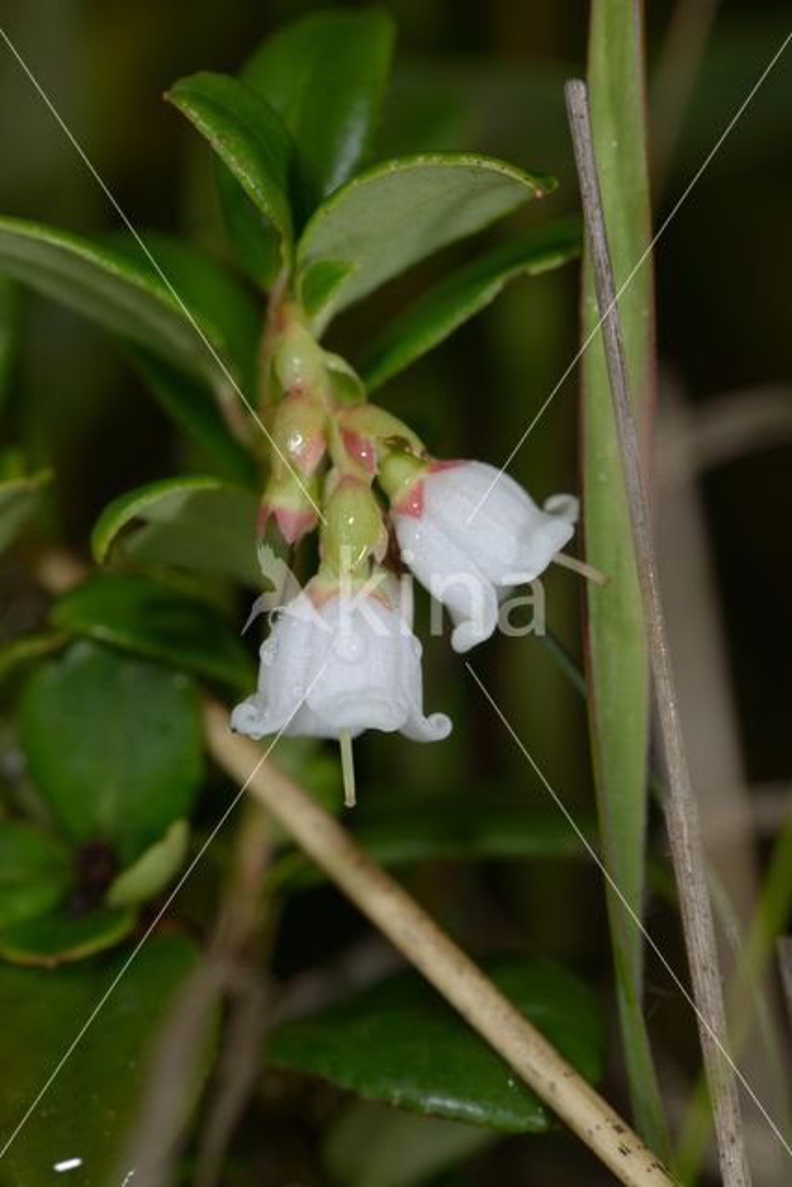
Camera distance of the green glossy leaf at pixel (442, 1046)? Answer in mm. Around 107 millimetres.
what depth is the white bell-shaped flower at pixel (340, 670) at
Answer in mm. Close to 98 millimetres.
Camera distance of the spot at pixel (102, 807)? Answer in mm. That's 118 millimetres.
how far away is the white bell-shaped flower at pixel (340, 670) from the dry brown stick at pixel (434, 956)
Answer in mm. It comes to 16 millimetres.
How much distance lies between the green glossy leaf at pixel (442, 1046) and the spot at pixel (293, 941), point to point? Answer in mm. That's roughly 36 millimetres.
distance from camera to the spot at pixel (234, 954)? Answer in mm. Roughly 120 millimetres from the viewpoint.
